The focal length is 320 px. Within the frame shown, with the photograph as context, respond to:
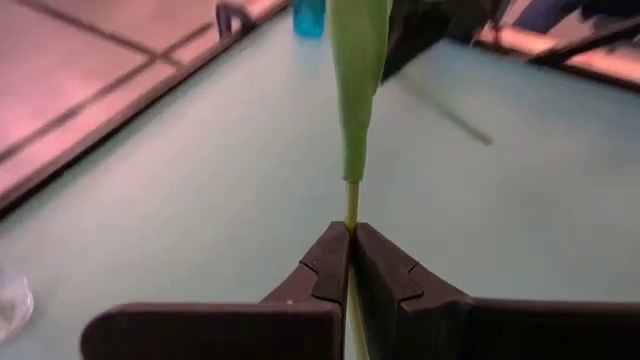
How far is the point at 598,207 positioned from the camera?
1.375ft

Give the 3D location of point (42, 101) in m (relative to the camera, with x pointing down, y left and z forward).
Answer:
(-0.445, 1.533, 1.757)

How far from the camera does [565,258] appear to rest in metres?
0.374

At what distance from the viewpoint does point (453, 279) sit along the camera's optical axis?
0.353m

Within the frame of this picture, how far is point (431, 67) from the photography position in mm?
589

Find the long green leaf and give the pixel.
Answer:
[357, 90]

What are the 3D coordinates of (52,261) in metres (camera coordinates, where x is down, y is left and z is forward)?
(0.084, 0.289, 0.343)

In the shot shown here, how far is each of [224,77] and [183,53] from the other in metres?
1.831

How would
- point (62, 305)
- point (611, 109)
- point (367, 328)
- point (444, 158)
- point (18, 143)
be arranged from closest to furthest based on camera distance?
point (367, 328) < point (62, 305) < point (444, 158) < point (611, 109) < point (18, 143)

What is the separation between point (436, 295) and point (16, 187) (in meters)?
0.502

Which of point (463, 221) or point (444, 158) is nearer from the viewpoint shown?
point (463, 221)

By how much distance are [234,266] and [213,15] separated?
100.82 inches

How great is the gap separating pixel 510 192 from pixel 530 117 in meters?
0.173

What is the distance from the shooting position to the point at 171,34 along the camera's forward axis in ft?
7.297

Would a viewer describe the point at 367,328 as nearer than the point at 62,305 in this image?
Yes

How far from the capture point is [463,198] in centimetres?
41.9

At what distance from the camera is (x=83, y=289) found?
0.328m

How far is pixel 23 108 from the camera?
1716 mm
